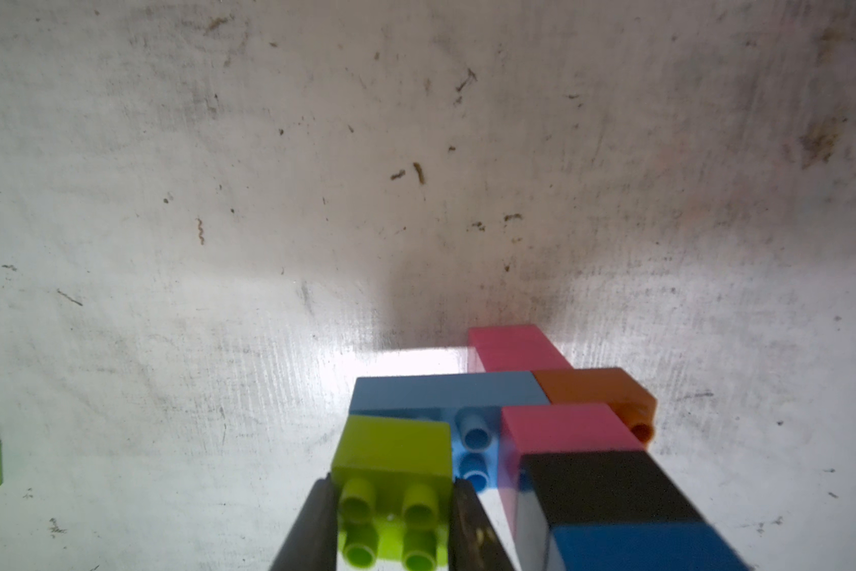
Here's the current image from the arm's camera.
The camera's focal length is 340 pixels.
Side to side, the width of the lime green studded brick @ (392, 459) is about 0.028 m.
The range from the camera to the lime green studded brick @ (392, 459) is 0.088 m.
